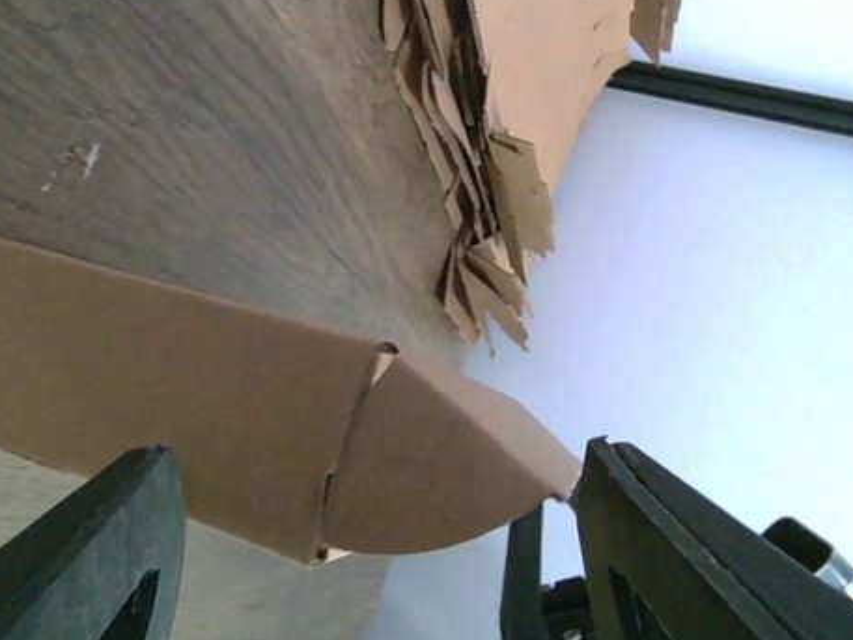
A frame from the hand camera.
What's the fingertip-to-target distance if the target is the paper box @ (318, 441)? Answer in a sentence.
Distance from the claw tips to the paper box @ (318, 441) is estimated at 0.010 m.
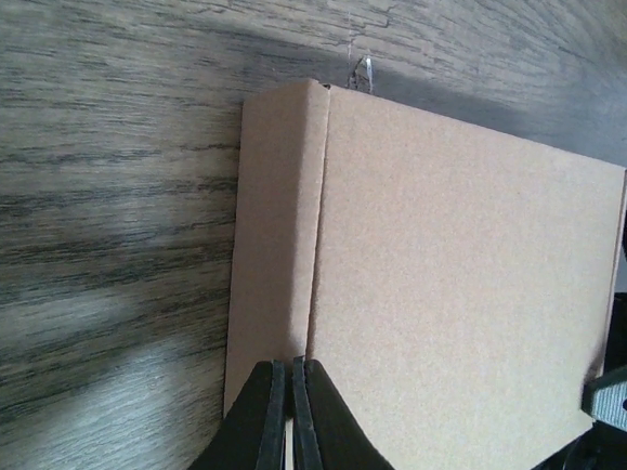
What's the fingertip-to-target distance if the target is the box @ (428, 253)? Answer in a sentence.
Distance from the claw tips to the box @ (428, 253) is estimated at 0.054 m.
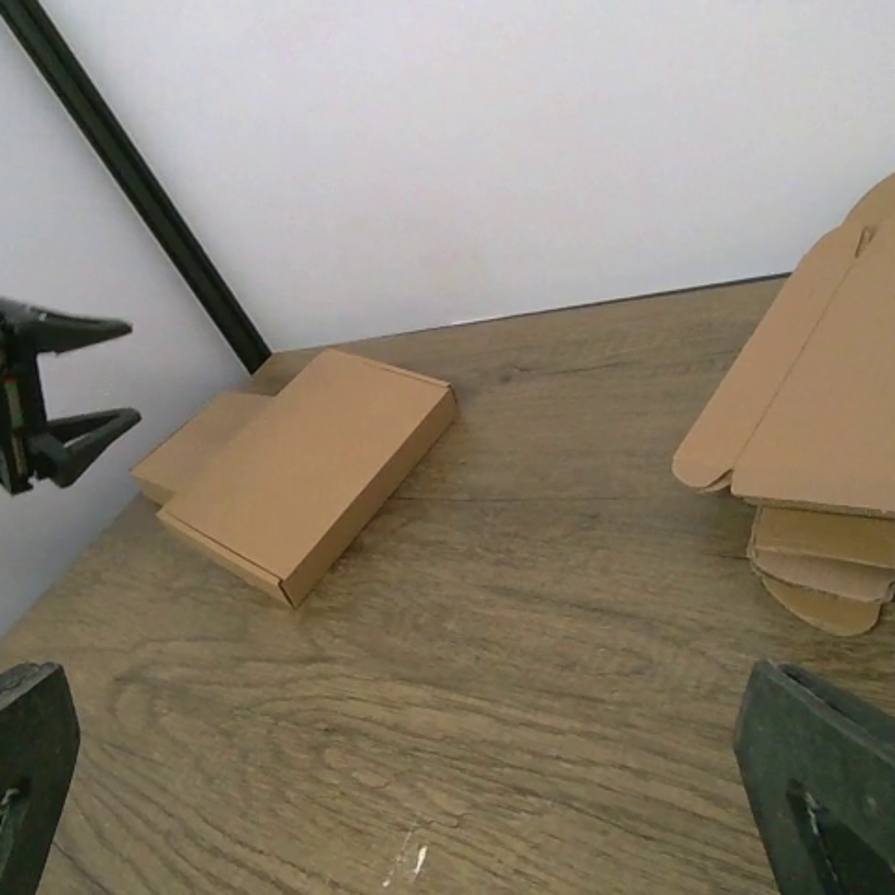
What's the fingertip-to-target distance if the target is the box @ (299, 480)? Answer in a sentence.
Distance from the claw tips to the box @ (299, 480) is estimated at 0.449 m.
